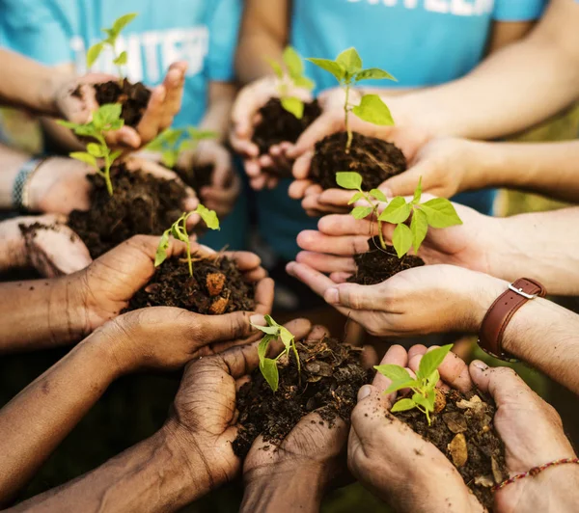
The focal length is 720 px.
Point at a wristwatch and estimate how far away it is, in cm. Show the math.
Pixel: (506, 314)
Endpoints: (483, 350), (529, 278)
Size in the image = √((529 - 483)² + (350 - 278)²) = 85 px
Real size ≈ 6.6 cm
Depth = focal length × real size / size in the image = 720 × 6.6 / 85 = 55.9 cm
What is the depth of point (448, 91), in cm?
78.6
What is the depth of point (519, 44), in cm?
81.0
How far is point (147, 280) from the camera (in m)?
0.598
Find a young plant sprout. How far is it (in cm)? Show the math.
Pixel: (400, 213)
Endpoints: (336, 180), (461, 224)
Size in the image = √((461 - 336)² + (224 - 180)²) = 133 px
Real size ≈ 10.1 cm
Depth = focal length × real size / size in the image = 720 × 10.1 / 133 = 54.7 cm
